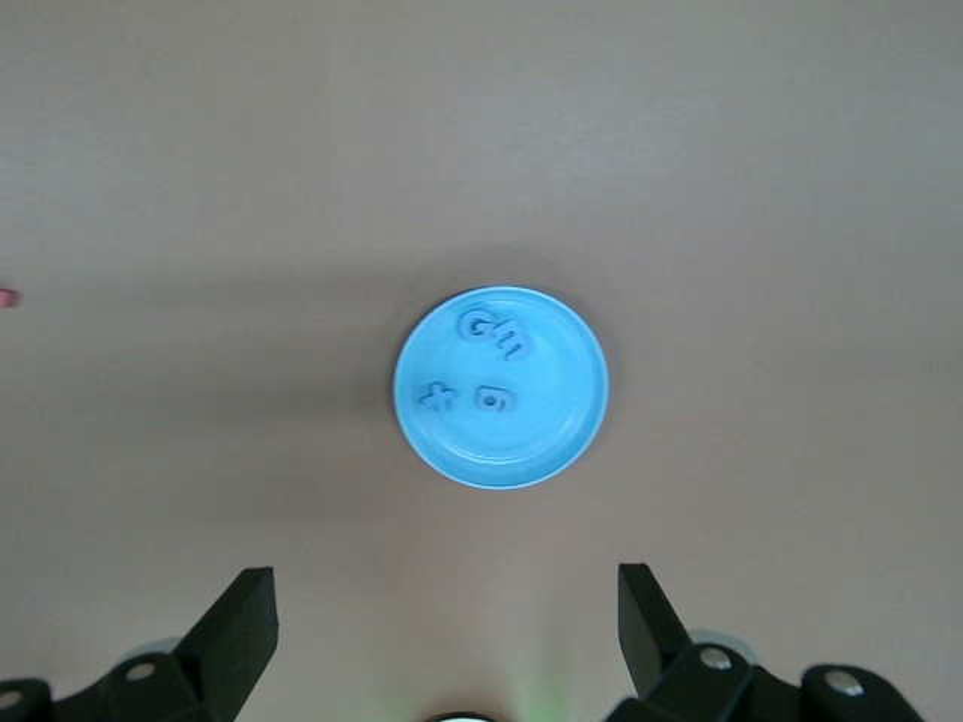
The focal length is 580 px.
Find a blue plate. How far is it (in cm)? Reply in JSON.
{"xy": [500, 375], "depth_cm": 55.9}
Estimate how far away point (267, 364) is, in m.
0.549
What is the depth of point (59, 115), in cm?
48.4
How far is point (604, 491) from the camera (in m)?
0.599
